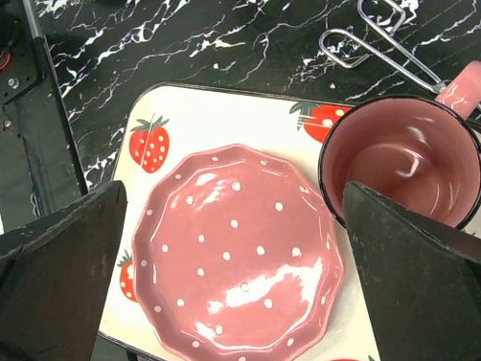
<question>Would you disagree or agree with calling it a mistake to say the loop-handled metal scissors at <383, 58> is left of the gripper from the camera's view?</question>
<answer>Agree</answer>
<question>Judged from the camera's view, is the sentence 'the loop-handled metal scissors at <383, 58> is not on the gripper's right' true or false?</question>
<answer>False</answer>
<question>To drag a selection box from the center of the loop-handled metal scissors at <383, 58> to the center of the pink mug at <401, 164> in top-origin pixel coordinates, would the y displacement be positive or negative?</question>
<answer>Positive</answer>
